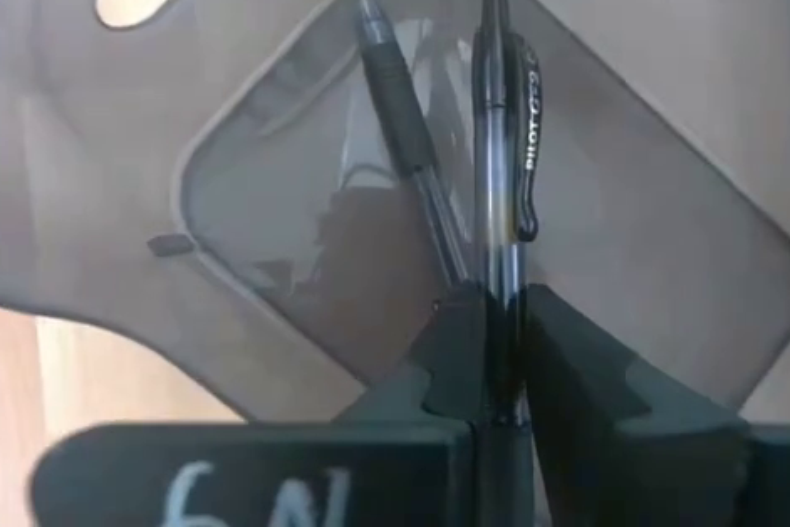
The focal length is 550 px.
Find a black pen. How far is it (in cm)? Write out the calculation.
Pixel: (410, 141)
Edges: (386, 145), (426, 131)
Size in pixels = √((426 − 386)² + (145 − 131)²) = 42 px
Actual size ≈ 1.2 cm
Depth = focal length × actual size / size in pixels = 550 × 1.2 / 42 = 15.7 cm
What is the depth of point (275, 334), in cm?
15.2
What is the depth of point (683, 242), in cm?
17.1
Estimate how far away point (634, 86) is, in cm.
17.1
